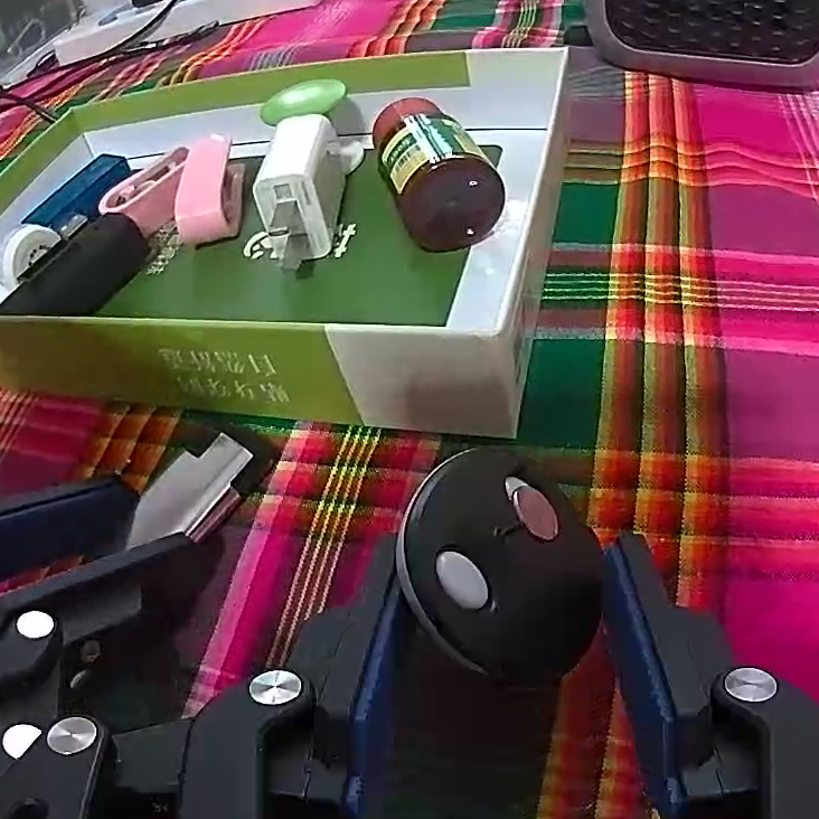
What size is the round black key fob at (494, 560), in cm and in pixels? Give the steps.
Real size ≈ 4.0 cm
Opposite edges: (430, 474), (573, 667)
Size in the image = √((573 − 430)² + (667 − 474)²) = 240 px
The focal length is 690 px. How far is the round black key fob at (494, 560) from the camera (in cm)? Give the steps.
Depth = focal length × real size ÷ size in the image = 690 × 4.0 ÷ 240 = 11.5 cm
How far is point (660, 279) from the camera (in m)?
0.192
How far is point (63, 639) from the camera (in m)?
0.099
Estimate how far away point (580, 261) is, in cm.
20.0
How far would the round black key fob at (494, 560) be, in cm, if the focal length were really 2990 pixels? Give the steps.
Depth = focal length × real size ÷ size in the image = 2990 × 4.0 ÷ 240 = 49.8 cm
